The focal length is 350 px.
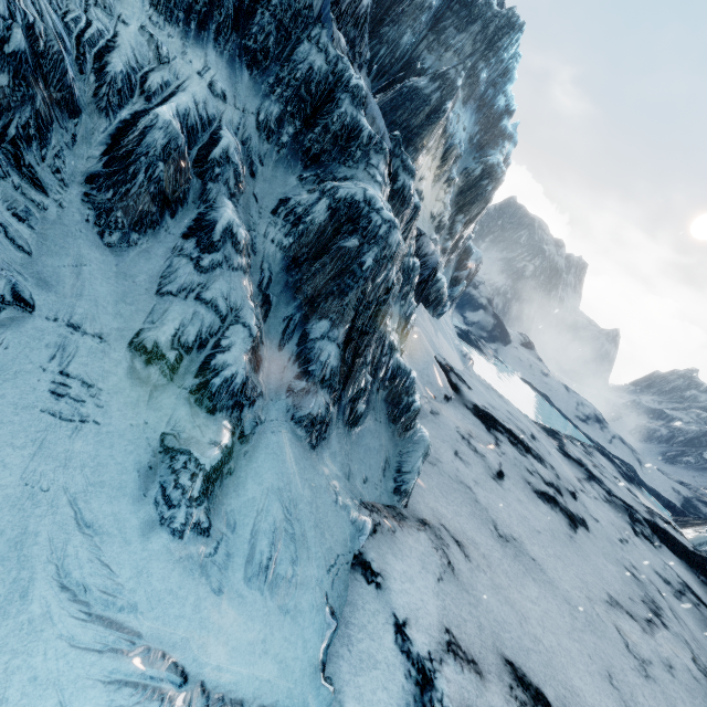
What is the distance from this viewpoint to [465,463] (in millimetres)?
8320

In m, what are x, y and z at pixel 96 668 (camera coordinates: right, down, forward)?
(-1.24, 1.52, 1.71)

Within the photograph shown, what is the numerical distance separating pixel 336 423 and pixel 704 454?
75.1m

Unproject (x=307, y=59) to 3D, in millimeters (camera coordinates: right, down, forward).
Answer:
(-576, -3699, 4441)

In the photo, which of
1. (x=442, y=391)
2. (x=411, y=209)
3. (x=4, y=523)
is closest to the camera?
(x=4, y=523)

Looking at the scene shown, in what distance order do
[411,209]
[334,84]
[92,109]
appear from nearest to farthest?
1. [92,109]
2. [334,84]
3. [411,209]

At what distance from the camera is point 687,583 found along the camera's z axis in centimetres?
1236

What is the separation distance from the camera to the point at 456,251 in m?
21.6

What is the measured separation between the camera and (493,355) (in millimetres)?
39844

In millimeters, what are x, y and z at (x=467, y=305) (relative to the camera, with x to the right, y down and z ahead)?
(16142, -6784, 49906)

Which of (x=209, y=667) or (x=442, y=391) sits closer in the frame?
(x=209, y=667)

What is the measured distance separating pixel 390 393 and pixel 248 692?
3928 millimetres

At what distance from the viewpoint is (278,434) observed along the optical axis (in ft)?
11.5

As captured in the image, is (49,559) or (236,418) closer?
(49,559)

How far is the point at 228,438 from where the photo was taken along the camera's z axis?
9.25 feet

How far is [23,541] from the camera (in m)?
1.77

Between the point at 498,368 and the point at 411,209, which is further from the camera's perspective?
the point at 498,368

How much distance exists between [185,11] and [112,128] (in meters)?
1.72

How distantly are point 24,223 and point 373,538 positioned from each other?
4.30 m

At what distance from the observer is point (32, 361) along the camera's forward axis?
2.13m

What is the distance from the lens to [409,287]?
8328 mm

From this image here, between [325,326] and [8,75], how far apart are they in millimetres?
2976

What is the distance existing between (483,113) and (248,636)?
77.6 ft
